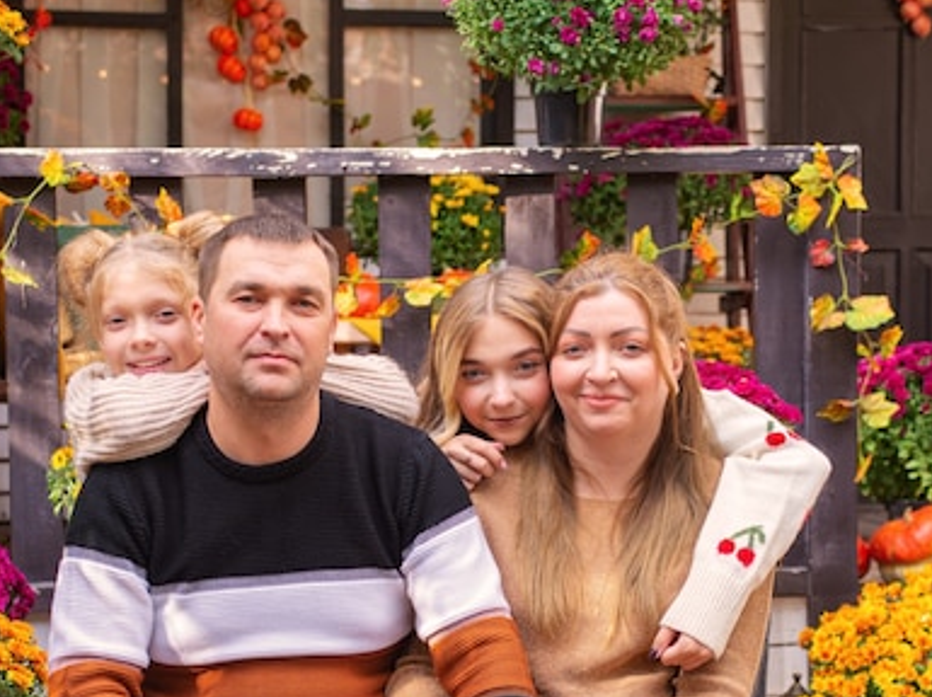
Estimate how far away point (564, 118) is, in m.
4.719
